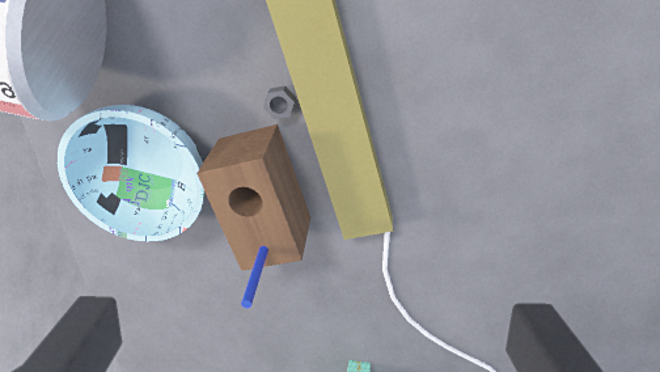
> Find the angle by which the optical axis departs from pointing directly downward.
About 30°.
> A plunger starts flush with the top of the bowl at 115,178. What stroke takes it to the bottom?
About 3 cm.
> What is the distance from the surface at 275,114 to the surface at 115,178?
About 12 cm.
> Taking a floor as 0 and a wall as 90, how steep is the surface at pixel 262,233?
About 0°.
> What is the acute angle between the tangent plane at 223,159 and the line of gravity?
About 0°.
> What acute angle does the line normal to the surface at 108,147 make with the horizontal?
About 57°.
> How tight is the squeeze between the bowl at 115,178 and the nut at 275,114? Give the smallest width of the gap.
About 5 cm.
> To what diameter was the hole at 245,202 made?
About 2 cm.
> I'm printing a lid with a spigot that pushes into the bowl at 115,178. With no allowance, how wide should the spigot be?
About 8 cm.
